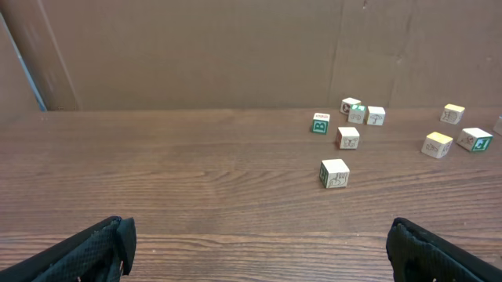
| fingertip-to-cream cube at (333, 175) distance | 27.7 centimetres. |
